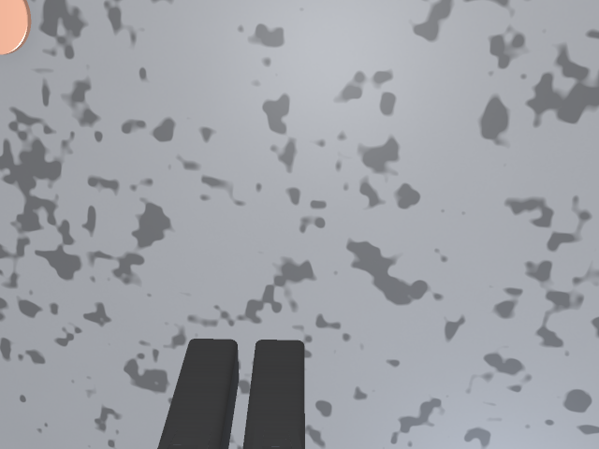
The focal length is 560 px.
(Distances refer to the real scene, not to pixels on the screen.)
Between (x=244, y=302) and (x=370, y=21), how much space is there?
0.09 m

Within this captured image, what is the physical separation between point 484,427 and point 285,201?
0.10 metres

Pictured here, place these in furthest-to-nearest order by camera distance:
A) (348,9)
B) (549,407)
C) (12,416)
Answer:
(12,416) > (549,407) > (348,9)

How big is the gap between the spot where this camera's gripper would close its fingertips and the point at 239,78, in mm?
84

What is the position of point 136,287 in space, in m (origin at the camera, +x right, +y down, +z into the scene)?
(-0.054, 0.021, 0.186)

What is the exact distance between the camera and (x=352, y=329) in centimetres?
17.7

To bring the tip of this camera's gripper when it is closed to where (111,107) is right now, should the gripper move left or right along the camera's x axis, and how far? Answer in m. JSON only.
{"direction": "left", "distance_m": 0.046}

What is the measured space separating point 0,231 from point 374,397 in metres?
0.14

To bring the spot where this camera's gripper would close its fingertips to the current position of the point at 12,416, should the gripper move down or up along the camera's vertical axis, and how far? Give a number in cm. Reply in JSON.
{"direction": "down", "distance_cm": 4.4}

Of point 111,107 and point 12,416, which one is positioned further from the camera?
point 12,416

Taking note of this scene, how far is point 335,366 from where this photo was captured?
0.595 ft

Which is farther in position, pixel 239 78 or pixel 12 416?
pixel 12 416

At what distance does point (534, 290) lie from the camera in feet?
0.54

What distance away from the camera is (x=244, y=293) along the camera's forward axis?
7.06 inches

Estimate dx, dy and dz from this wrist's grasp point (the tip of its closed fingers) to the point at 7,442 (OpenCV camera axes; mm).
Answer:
(-102, 56, 100)

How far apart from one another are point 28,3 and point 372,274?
12.9 centimetres

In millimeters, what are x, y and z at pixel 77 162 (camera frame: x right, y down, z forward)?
(-70, -20, 176)

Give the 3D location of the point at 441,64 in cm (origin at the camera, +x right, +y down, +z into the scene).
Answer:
(3.8, -4.3, 15.0)

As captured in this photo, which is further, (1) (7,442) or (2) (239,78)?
(1) (7,442)

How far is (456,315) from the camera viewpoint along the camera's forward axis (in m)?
0.17

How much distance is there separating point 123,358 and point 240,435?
0.05 meters

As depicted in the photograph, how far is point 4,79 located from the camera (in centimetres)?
17.2

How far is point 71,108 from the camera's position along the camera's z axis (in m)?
0.17

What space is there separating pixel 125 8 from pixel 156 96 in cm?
2.6

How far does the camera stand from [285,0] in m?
0.15

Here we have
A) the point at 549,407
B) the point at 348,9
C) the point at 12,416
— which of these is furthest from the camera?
the point at 12,416

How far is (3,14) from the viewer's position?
6.47 inches
